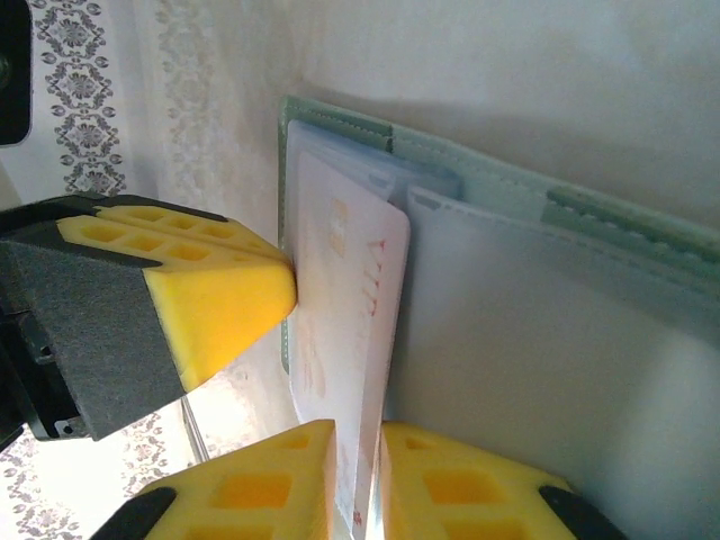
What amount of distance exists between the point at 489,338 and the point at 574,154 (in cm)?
3.1

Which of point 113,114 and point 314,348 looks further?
point 113,114

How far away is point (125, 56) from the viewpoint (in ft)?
1.849

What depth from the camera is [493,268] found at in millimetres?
72

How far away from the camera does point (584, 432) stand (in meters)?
0.064

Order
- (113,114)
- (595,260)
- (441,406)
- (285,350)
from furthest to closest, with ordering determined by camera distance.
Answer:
(113,114), (285,350), (441,406), (595,260)

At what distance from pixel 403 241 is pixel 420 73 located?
0.039 metres

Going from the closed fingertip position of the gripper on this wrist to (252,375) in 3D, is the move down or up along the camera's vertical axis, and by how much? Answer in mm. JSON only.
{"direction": "down", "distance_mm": 22}

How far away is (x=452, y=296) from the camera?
75 mm

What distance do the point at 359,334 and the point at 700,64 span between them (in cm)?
6.6

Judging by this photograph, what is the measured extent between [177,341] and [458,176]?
0.078 metres

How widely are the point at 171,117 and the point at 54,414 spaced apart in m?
0.315

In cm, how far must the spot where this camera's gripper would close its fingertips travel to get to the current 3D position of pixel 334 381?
1.7

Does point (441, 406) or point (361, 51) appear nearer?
point (441, 406)

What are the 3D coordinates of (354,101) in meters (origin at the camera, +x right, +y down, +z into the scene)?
(-0.001, -0.044, 0.112)

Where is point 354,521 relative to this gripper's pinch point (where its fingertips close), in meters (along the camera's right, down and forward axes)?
(-0.002, 0.023, 0.010)

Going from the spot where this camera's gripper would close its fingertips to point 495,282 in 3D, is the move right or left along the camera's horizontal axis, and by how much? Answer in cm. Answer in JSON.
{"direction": "right", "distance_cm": 2.1}

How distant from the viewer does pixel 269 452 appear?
7.5 cm

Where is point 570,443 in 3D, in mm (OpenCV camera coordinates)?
(32, 25, 66)

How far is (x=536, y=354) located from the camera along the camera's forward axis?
0.069 metres

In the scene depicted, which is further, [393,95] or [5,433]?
[5,433]

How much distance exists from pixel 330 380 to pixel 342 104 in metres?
0.072

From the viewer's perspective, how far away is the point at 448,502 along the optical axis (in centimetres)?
6.9

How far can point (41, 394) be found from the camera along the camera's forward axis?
12.6 cm

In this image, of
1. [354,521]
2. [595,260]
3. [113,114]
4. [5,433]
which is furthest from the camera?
[113,114]

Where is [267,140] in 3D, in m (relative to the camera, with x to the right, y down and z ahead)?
(-0.036, -0.053, 0.173)

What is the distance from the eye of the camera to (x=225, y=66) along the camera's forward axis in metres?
0.210
